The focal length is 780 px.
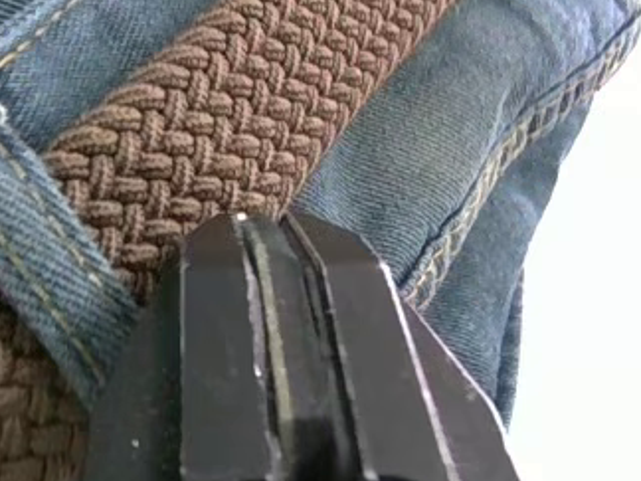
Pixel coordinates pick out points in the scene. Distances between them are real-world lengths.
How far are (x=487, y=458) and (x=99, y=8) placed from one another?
7.7 cm

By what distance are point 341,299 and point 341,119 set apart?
0.156 ft

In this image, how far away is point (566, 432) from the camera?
0.231 metres

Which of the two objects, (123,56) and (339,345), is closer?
(339,345)

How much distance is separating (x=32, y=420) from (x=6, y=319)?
0.035ft

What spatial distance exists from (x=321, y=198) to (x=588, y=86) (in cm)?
9.4

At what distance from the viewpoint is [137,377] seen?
0.063 meters

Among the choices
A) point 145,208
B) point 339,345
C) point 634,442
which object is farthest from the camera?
point 634,442

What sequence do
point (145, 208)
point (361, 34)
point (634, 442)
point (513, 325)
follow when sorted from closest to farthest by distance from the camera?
point (145, 208)
point (361, 34)
point (513, 325)
point (634, 442)

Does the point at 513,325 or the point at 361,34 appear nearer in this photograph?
the point at 361,34

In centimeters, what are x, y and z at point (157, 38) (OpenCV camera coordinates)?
(-2.3, -2.9, 10.8)

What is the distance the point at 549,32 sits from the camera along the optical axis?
6.76 inches

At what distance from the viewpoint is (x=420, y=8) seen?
131 millimetres

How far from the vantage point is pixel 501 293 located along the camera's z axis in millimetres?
152

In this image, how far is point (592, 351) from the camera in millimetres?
247

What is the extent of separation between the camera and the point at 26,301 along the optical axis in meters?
0.076

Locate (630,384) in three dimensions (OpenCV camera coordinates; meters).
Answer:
(0.096, 0.045, 0.259)

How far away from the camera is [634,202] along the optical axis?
0.928 ft

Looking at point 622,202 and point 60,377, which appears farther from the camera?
point 622,202

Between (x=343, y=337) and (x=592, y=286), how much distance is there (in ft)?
0.674

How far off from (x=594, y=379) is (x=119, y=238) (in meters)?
0.196

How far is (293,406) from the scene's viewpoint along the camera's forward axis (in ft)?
0.202

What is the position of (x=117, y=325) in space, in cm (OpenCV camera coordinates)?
(-2.1, 0.9, 7.9)
